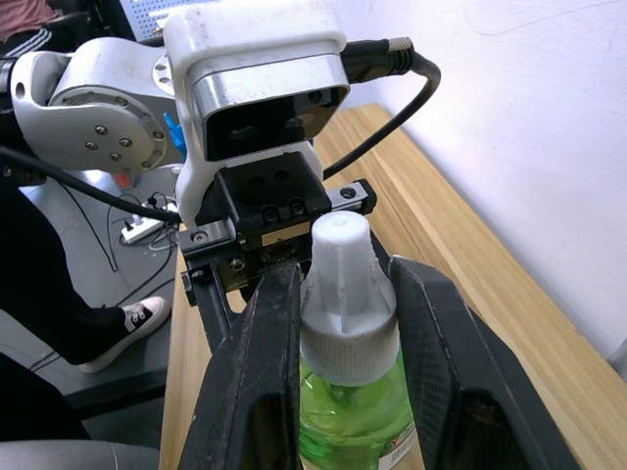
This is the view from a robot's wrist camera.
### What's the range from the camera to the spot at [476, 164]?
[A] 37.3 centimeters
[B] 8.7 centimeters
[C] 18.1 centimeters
[A]

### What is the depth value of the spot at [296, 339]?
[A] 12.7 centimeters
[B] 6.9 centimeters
[B]

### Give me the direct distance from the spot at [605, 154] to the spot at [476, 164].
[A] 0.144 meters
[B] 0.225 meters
[A]

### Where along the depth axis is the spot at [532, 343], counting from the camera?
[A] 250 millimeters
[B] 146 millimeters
[A]

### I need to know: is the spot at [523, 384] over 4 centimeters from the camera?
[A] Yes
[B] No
[A]

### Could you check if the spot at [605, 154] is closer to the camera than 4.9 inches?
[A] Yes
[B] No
[B]

